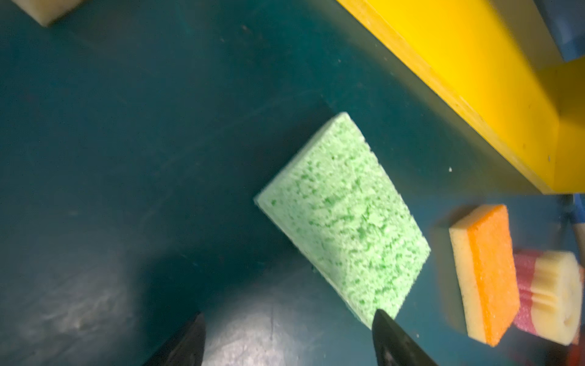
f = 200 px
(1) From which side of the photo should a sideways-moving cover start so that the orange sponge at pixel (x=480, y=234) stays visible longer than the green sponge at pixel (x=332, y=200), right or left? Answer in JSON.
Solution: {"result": "left"}
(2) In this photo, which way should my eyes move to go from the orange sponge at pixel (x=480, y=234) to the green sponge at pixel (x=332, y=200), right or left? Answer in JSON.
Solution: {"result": "left"}
